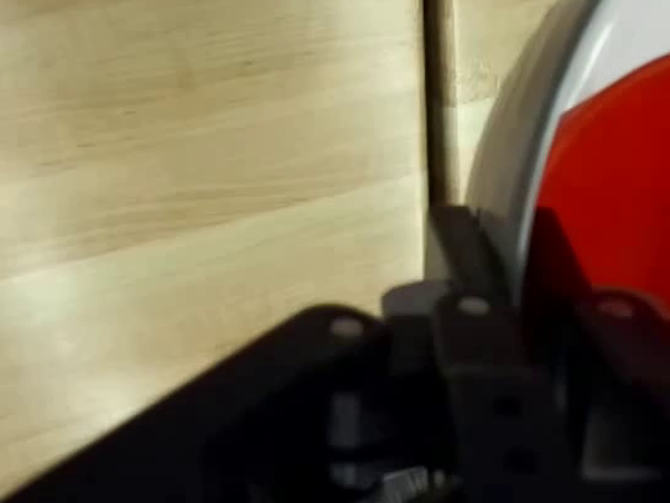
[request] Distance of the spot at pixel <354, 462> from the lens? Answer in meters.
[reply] 0.126 meters
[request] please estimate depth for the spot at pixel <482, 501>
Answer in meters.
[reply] 0.084 meters
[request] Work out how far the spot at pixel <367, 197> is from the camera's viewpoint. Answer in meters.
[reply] 0.516 meters
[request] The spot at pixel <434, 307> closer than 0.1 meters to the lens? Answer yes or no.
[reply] no
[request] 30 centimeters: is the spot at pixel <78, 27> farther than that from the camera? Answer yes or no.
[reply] yes
